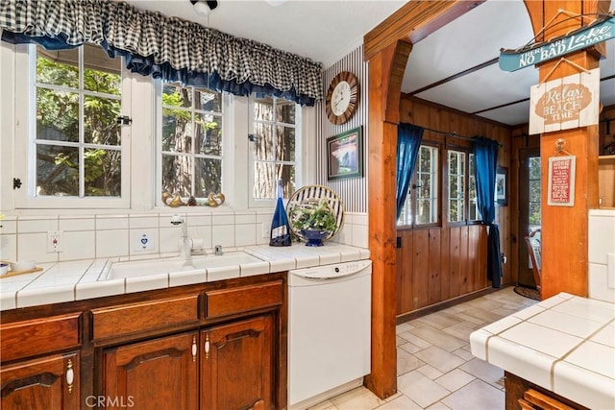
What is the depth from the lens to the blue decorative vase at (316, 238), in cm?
203.9
